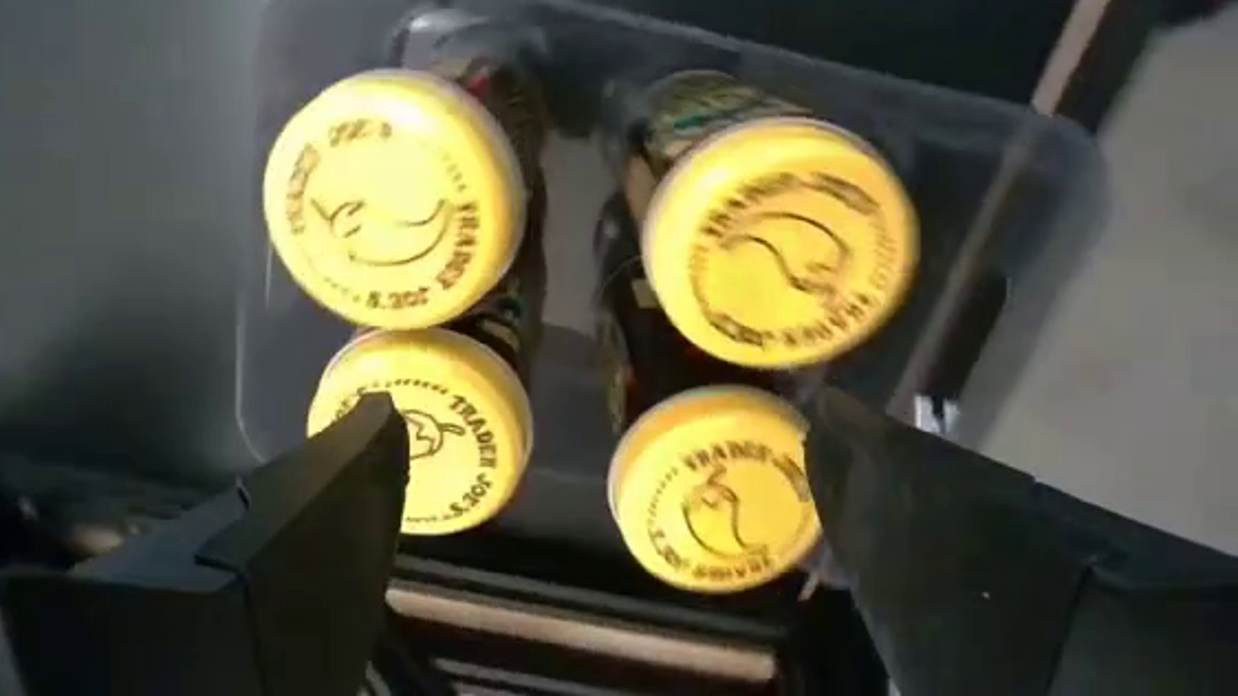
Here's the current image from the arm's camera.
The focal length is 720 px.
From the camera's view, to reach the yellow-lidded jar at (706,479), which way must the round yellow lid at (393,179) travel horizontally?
right
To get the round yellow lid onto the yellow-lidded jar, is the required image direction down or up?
down
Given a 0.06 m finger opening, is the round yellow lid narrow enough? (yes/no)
yes
